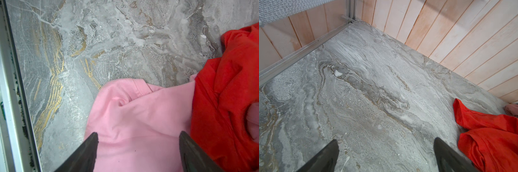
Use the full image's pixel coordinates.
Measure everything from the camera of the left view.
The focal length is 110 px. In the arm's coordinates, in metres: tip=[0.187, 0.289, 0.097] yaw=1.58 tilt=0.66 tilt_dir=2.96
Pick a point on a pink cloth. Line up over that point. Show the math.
Pink cloth: pixel (141, 115)
Going straight down, the gripper lands at: (130, 120)
Error right in the picture ~ 0.017 m
Error up in the picture ~ 0.008 m
Picture right, in the arm's axes = (cos(yaw), sin(yaw)) = (cos(1.58), sin(1.58)) = (-0.009, 1.000)
Picture up, in the arm's axes = (-sin(yaw), cos(yaw)) = (-1.000, -0.009)
Move = error right * picture right + error up * picture up = 0.017 * (-0.009, 1.000) + 0.008 * (-1.000, -0.009) = (-0.008, 0.017) m
Goal = tip + move = (0.187, 0.289) + (-0.008, 0.017) = (0.179, 0.306) m
Length of the move = sqrt((-0.008)**2 + 0.017**2) = 0.019 m
Lined up to begin with (within 0.02 m)? 0.019 < 0.02, so yes
